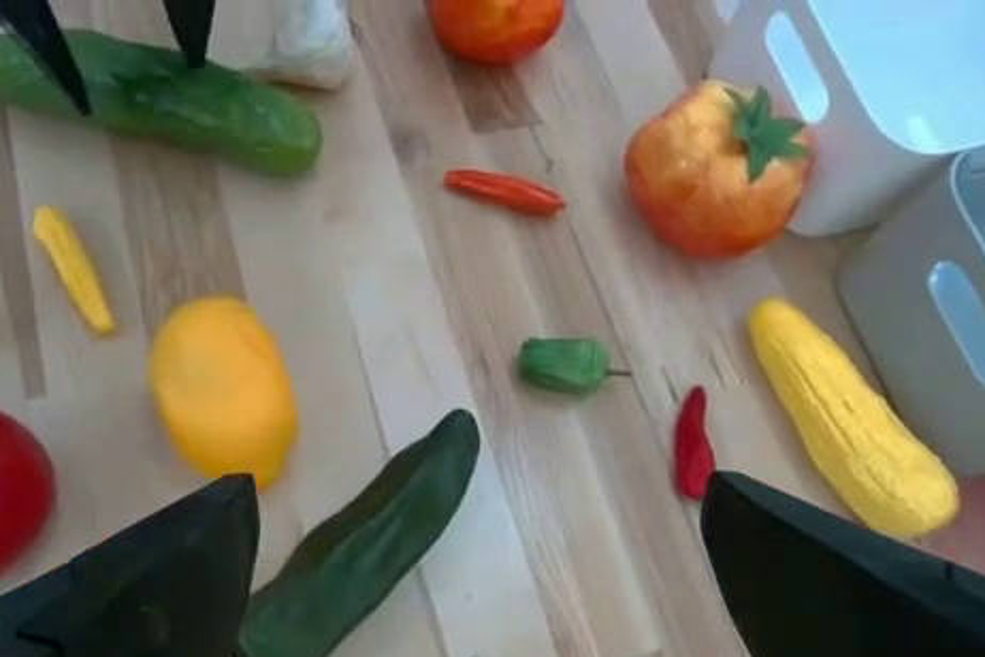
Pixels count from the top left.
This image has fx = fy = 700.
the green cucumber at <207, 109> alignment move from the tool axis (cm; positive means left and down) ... (10.6, -6.3)
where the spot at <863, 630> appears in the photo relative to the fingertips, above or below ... below
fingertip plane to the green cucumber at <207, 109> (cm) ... 23.9
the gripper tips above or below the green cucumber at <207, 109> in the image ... below
